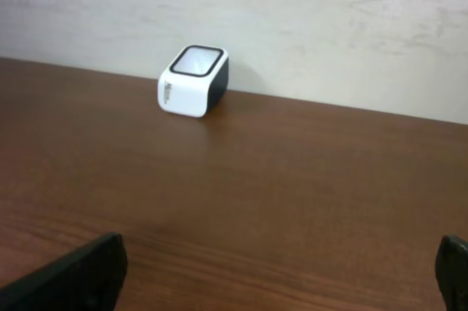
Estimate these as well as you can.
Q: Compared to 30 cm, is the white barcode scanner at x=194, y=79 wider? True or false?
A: false
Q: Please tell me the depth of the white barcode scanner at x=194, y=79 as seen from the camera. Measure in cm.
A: 52 cm
